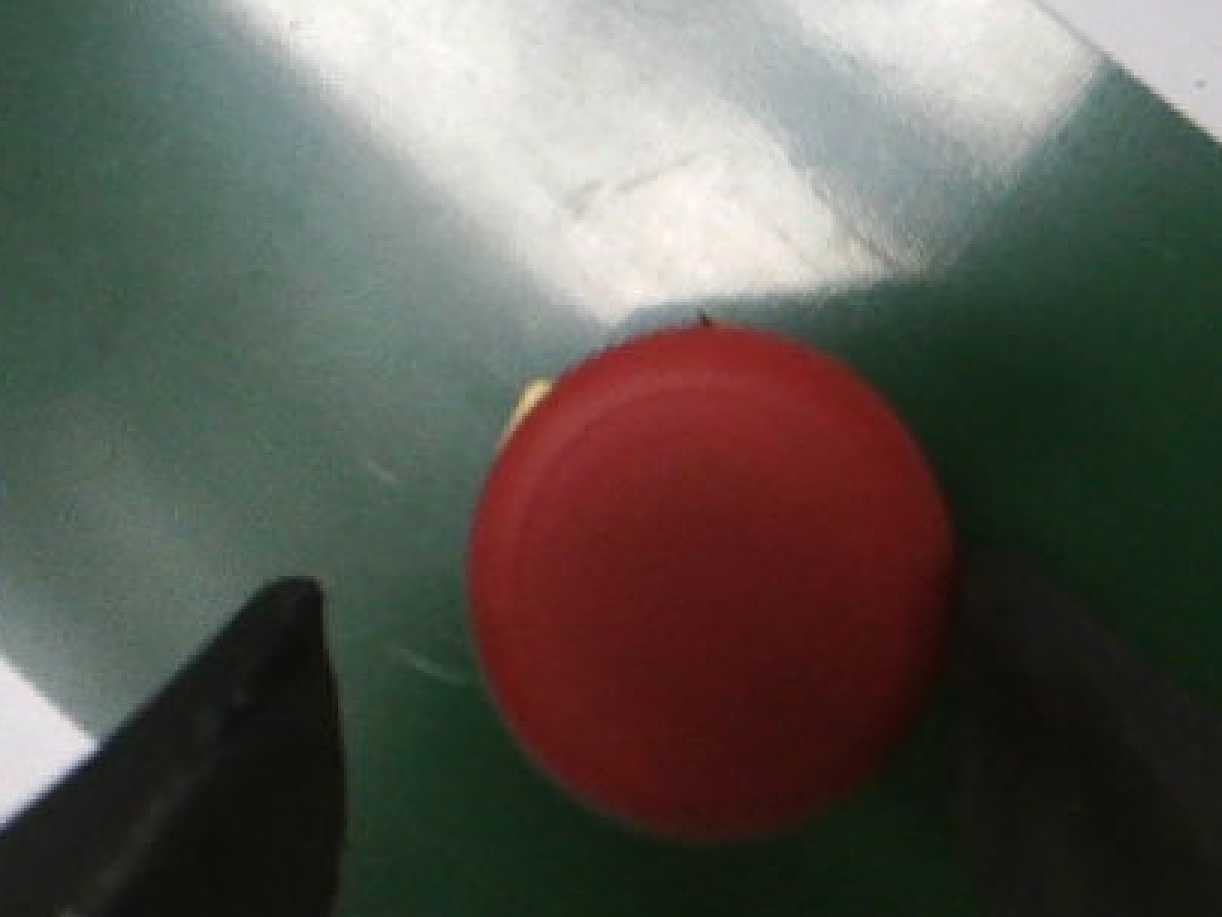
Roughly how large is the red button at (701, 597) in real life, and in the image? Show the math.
Real span ≈ 4.3 cm
Opposite edges: (597, 806), (821, 358)
Apparent span = √((821 - 597)² + (806 - 358)²) = 501 px
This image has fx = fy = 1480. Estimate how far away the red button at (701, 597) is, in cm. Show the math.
Depth = focal length · real span / apparent span = 1480 · 4.3 / 501 = 12.7 cm
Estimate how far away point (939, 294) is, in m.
0.19
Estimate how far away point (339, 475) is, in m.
0.19
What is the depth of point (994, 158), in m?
0.19
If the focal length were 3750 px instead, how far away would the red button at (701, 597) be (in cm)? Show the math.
Depth = focal length · real span / apparent span = 3750 · 4.3 / 501 = 32.2 cm
